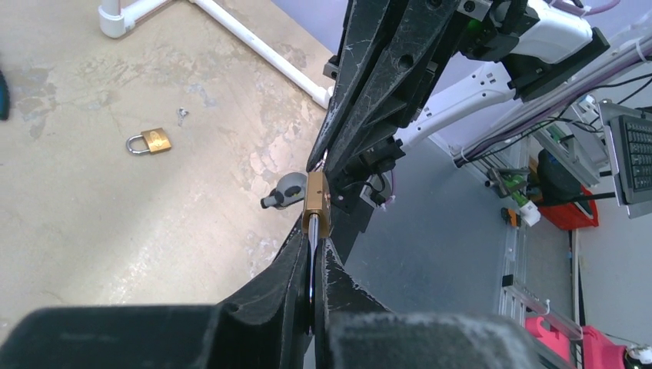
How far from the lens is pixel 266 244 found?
54.1 cm

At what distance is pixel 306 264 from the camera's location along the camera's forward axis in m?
0.116

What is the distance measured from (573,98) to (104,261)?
86.8 cm

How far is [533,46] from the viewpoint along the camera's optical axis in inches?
14.92

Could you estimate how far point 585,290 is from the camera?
244.6cm

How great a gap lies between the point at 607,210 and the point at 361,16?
3305mm

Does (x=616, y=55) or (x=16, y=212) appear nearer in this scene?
(x=16, y=212)

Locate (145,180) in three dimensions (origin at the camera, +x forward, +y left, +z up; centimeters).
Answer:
(48.5, 27.4, 1.1)

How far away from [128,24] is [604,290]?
3072mm

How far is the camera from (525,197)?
940 millimetres

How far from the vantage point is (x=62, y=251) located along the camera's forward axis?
0.403 metres

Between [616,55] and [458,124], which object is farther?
[458,124]

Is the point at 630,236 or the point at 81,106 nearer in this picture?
the point at 81,106

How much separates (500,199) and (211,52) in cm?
82.4

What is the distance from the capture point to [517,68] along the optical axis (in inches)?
18.74

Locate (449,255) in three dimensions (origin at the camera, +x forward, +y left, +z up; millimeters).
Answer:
(737, -264, -153)

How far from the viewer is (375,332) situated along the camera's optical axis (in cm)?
3.4

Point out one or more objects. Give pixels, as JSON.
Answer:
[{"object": "grey spare key", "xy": [284, 191]}]
